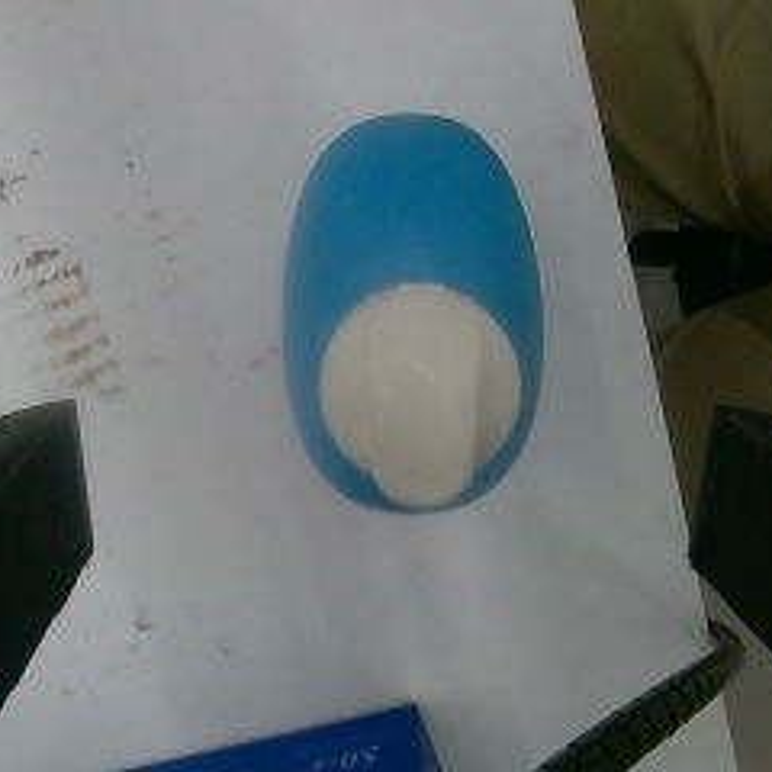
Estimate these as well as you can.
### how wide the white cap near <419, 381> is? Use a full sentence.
The white cap near <419, 381> is roughly 34 mm across.

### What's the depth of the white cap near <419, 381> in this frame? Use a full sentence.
The z-distance from the camera to the white cap near <419, 381> is 110 mm.

